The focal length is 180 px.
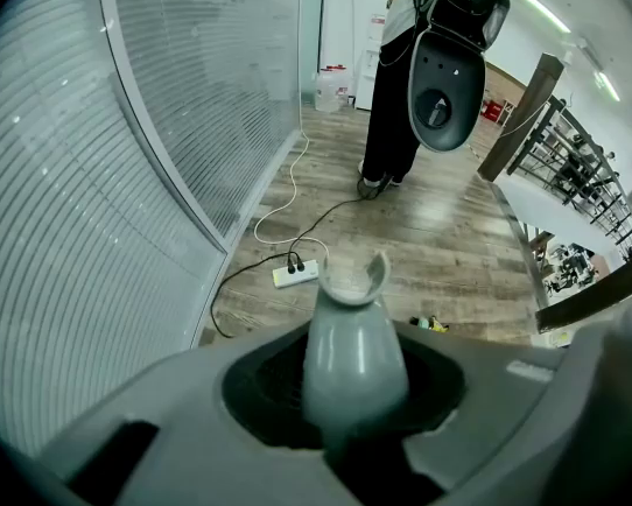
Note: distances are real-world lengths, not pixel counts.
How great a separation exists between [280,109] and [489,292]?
172.3 cm

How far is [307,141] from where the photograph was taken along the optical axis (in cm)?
136.6

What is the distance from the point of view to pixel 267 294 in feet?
2.509

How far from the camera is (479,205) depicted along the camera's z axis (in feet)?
3.326

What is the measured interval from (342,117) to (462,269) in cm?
196.5

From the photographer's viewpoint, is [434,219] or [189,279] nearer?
[189,279]

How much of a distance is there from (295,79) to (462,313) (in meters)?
1.868

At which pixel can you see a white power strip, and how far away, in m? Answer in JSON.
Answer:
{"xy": [295, 273], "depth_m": 0.772}

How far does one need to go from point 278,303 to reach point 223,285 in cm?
28.0

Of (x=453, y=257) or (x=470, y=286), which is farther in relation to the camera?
(x=453, y=257)

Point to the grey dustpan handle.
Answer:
(352, 349)

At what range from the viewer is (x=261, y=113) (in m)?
0.788

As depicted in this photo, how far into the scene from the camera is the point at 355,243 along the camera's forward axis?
2.883 ft

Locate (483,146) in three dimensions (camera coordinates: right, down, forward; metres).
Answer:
(2.402, -1.503, 1.597)

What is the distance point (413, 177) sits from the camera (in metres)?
1.142

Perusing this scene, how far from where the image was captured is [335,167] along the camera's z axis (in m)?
1.179

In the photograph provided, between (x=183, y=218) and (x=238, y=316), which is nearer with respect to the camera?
(x=183, y=218)

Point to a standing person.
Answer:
[388,113]

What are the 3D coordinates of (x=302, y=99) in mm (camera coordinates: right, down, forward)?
(-236, -2124, 1930)

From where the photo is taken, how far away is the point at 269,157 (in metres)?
1.060
